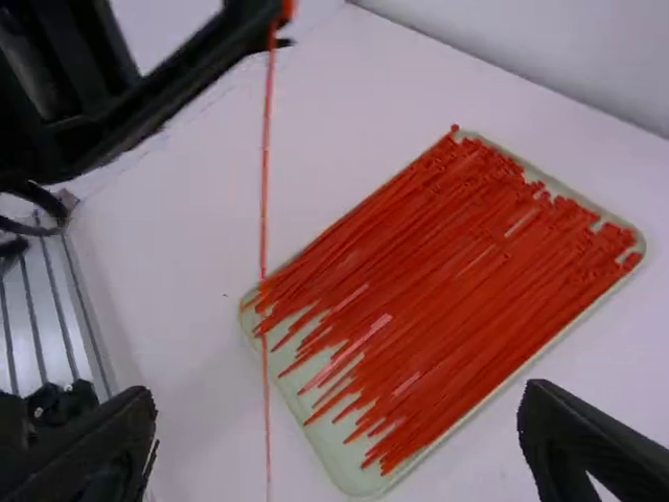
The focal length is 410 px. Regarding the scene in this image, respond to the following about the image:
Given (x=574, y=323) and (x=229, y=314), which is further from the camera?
(x=229, y=314)

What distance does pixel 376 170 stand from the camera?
0.54 metres

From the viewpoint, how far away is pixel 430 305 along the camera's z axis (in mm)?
422

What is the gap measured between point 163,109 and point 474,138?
1.529ft

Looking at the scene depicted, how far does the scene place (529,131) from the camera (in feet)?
1.65

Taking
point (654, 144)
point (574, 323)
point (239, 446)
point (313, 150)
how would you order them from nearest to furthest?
point (574, 323), point (239, 446), point (654, 144), point (313, 150)

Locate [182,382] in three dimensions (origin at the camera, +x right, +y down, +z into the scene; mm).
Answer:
(-177, 146, 472)

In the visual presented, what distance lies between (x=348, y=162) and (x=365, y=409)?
32.6cm

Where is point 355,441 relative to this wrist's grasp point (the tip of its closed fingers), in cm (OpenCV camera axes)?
(1.8, 13.9, 28.6)

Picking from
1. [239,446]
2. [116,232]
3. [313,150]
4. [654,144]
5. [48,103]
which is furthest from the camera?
[116,232]

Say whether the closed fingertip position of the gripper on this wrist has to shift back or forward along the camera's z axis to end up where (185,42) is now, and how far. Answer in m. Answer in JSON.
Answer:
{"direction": "forward", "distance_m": 0.018}

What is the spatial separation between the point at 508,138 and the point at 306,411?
1.313ft

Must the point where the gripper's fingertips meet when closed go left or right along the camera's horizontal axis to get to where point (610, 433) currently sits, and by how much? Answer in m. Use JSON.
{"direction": "right", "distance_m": 0.044}

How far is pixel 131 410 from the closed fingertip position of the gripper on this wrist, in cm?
4.4

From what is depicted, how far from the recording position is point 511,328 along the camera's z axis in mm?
384

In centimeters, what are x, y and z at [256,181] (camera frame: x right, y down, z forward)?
(-11.7, -11.0, 60.5)

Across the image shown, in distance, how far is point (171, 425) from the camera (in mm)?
448

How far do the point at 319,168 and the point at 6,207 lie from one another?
518mm

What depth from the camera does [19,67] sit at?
0.11m

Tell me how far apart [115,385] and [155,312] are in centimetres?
9.9

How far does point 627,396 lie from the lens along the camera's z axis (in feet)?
1.11

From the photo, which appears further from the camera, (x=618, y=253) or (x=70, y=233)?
(x=70, y=233)

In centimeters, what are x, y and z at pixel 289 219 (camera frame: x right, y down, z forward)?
(-6.2, -4.9, 54.8)

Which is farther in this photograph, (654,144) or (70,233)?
(70,233)

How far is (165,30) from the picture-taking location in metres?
0.64

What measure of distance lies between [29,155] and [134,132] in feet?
0.10

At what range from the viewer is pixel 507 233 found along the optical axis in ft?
1.44
